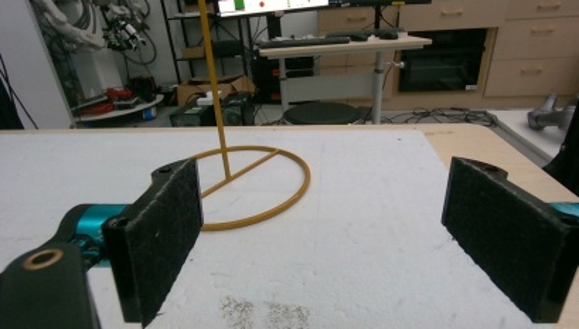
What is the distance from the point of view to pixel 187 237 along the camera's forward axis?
0.090 meters

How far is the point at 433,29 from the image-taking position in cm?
223.9

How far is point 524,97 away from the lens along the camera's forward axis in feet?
7.828

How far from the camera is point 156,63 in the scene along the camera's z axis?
3192 millimetres

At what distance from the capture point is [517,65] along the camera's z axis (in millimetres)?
2294

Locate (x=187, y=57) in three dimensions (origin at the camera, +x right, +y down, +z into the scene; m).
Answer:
(-1.001, -1.050, 3.007)

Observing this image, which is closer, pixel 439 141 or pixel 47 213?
pixel 47 213

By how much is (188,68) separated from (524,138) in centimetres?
297.5

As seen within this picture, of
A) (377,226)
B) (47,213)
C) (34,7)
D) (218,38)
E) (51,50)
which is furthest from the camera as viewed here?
(218,38)

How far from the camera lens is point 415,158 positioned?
1.086 feet

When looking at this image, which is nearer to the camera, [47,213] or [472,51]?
[47,213]

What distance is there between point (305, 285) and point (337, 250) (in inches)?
1.48

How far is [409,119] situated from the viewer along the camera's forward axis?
2.408 metres

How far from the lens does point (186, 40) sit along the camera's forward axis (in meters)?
3.260

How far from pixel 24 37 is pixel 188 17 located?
1489mm

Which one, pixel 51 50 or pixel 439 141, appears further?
pixel 51 50

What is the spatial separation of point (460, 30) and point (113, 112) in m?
2.873

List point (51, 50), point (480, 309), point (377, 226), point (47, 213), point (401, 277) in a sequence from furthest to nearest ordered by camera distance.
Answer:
point (51, 50), point (47, 213), point (377, 226), point (401, 277), point (480, 309)

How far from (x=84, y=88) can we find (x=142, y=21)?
2.760 ft

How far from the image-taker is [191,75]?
3.282m

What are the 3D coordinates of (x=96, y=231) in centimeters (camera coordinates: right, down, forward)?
(-4.3, 1.5, 6.9)

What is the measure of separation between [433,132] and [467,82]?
2487 millimetres

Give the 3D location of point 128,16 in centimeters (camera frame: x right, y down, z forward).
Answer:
(-146.8, -134.7, 277.3)
